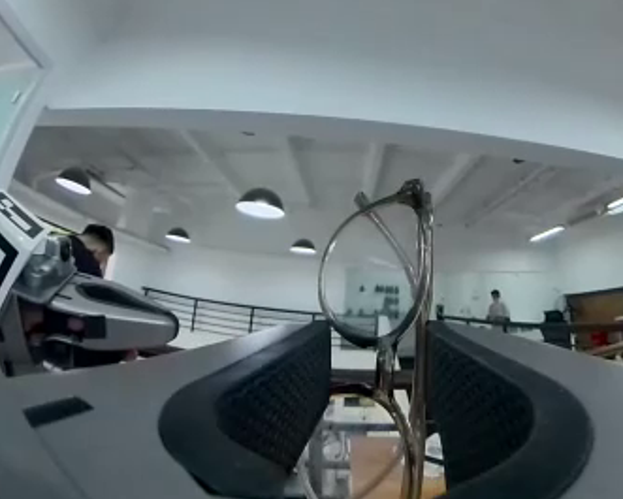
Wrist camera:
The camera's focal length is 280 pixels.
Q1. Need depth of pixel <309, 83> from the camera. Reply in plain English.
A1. About 4.6 ft.

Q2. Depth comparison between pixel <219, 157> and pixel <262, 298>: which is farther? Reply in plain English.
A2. Pixel <262, 298>.

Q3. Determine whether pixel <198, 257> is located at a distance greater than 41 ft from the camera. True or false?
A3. false

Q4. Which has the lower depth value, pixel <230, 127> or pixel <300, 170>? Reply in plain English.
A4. Pixel <230, 127> is nearer.

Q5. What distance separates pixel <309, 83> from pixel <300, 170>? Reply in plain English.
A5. Somewhere around 12.0 ft.

